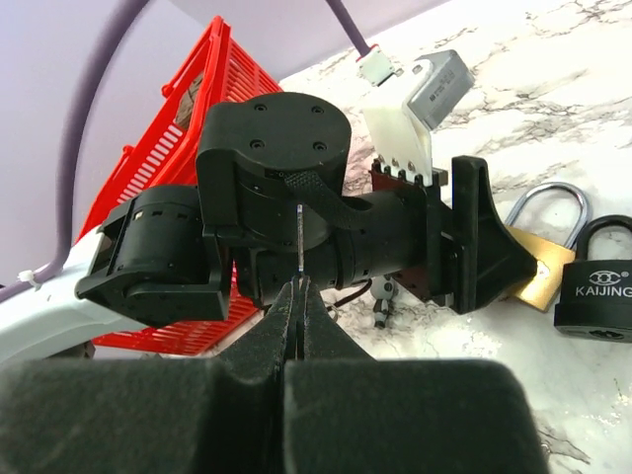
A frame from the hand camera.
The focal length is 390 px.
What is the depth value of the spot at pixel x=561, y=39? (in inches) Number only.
15.2
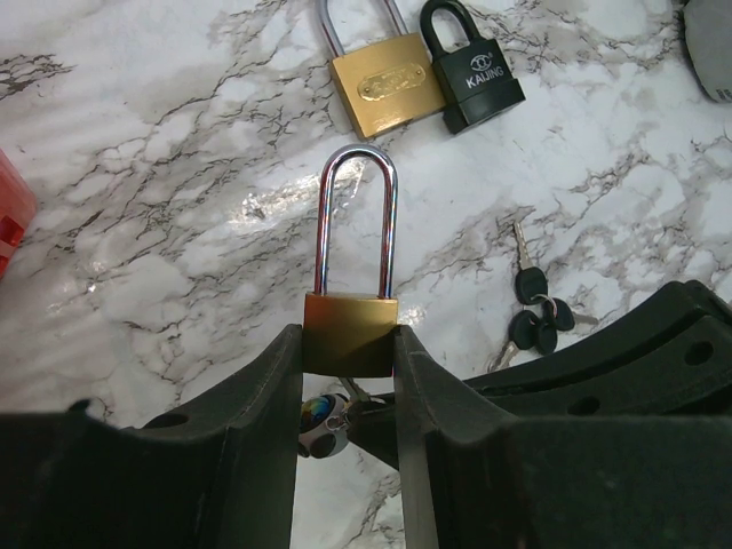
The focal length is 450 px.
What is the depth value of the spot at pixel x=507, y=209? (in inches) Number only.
13.1
